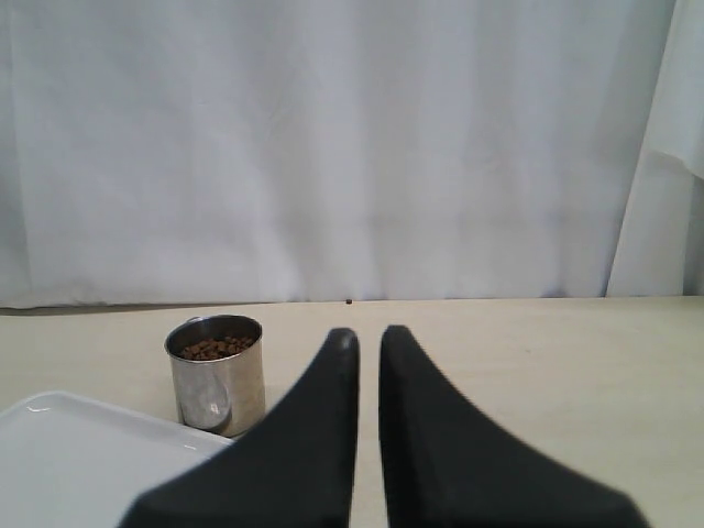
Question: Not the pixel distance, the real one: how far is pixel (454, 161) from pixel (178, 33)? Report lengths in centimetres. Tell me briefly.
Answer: The segment joining pixel (454, 161) and pixel (178, 33) has a length of 35.6 cm.

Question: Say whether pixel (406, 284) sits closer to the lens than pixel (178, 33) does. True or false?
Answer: false

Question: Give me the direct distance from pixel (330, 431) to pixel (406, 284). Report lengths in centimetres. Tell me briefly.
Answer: The actual distance between pixel (330, 431) and pixel (406, 284) is close to 66.2 cm.

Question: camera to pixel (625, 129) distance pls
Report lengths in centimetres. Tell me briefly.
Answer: In this image, the depth of pixel (625, 129) is roughly 66.8 cm.

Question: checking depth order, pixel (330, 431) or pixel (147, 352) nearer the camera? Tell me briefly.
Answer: Comparing pixel (330, 431) and pixel (147, 352), the smaller distance from the camera belongs to pixel (330, 431).

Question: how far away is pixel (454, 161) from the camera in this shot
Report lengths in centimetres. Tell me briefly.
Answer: The distance from the camera to pixel (454, 161) is 67.5 cm.

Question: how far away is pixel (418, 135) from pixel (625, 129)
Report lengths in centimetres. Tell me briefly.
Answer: Straight-line distance, pixel (625, 129) to pixel (418, 135): 25.3 cm.

